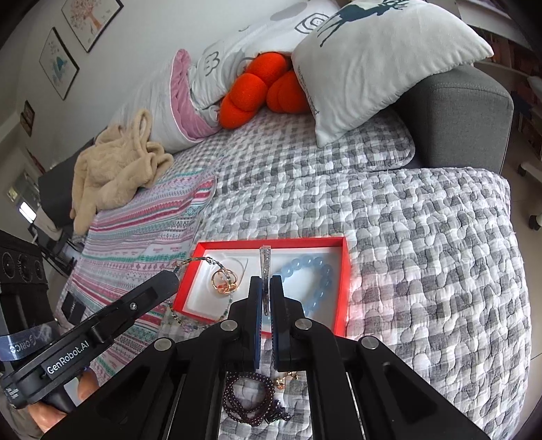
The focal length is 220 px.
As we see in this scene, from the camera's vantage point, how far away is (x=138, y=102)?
0.818 meters

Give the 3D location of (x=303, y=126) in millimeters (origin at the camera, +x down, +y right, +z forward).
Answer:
(-236, 83, 501)

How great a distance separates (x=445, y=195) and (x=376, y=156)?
151mm

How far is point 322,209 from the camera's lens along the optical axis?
0.287m

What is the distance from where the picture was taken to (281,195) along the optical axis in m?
0.341

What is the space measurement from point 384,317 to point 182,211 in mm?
509

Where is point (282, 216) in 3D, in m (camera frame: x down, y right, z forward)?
(-0.006, 0.016, 0.313)

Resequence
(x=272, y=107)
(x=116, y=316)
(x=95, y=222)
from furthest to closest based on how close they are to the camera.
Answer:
(x=95, y=222)
(x=272, y=107)
(x=116, y=316)

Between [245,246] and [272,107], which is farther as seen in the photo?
[272,107]

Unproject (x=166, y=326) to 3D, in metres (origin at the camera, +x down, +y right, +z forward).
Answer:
(0.163, -0.160, 0.270)

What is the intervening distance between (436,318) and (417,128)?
307 mm

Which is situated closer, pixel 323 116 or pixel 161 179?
pixel 323 116

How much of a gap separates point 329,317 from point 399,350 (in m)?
0.080

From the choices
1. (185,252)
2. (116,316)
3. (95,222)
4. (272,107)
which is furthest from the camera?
(95,222)

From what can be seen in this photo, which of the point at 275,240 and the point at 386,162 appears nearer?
the point at 275,240

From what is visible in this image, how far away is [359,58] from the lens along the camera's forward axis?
0.250 metres

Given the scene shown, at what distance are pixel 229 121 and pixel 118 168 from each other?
59.6 cm

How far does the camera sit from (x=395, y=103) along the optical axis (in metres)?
0.370

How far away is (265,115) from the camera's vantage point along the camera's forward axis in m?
0.674

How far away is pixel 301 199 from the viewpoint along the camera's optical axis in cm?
32.0

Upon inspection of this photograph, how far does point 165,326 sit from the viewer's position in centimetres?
27.2

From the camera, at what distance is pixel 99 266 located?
24.39 inches

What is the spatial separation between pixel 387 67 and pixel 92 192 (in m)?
1.519
